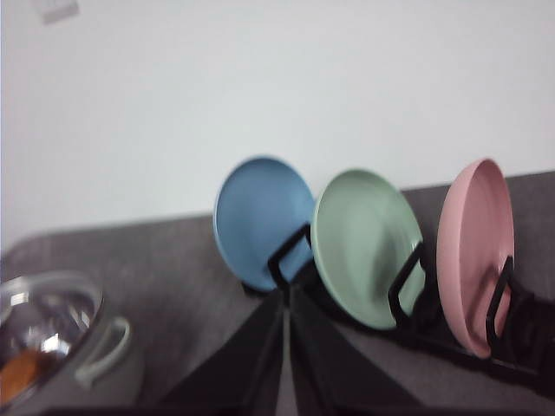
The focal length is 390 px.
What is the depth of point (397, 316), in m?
0.450
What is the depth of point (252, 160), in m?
0.568
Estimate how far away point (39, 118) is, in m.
0.885
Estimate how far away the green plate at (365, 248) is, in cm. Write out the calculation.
Actual size ≈ 19.6 cm
Edge pixels: (352, 170), (385, 331)
Apparent size = √((385 − 352)² + (331 − 170)²) = 164 px
Distance from the camera = focal length × actual size / apparent size = 390 × 19.6 / 164 = 46.6 cm
